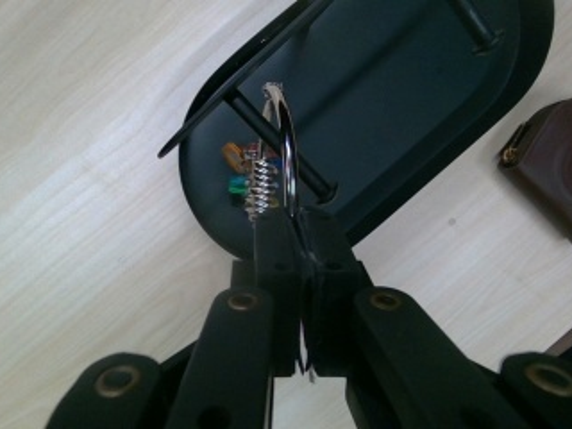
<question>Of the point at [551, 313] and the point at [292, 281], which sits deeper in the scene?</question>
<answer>The point at [551, 313].</answer>
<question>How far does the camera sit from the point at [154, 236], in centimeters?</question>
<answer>27.8 centimeters.</answer>
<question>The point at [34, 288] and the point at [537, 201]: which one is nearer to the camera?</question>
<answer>The point at [34, 288].</answer>
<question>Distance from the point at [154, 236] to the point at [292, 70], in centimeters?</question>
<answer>15.7 centimeters.</answer>
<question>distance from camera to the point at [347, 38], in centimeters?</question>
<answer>28.4 centimeters.</answer>
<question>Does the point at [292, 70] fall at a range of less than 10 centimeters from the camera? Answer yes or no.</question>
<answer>No.</answer>
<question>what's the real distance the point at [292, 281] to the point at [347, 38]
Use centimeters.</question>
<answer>25.2 centimeters.</answer>
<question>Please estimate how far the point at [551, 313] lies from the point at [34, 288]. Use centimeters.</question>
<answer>42.1 centimeters.</answer>
